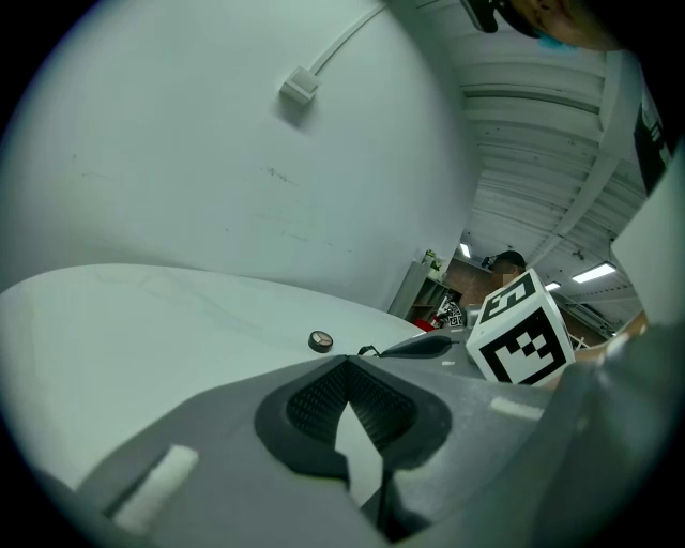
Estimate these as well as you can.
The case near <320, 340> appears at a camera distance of 11.9 inches.
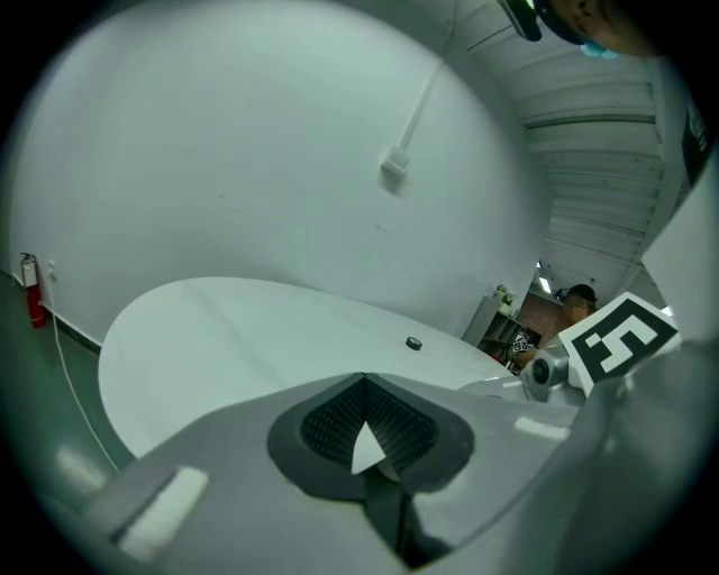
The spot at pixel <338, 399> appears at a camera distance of 3.0 inches.
